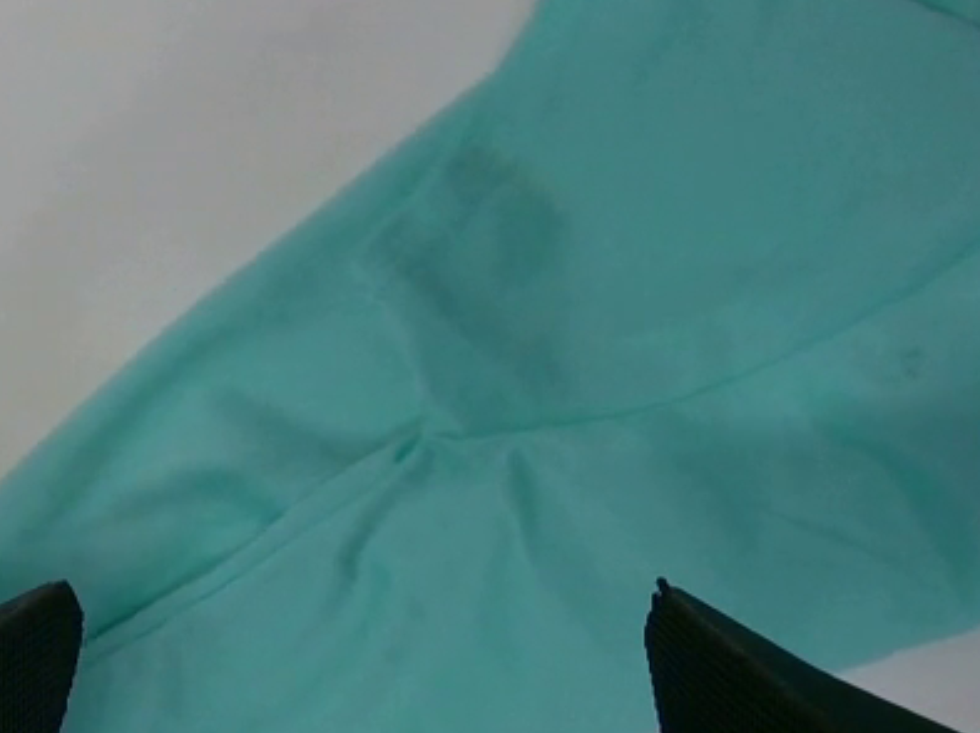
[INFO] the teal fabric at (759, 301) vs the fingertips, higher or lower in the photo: higher
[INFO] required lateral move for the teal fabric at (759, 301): right
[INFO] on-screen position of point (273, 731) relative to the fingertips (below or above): below
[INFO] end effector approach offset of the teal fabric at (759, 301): 13.0 cm
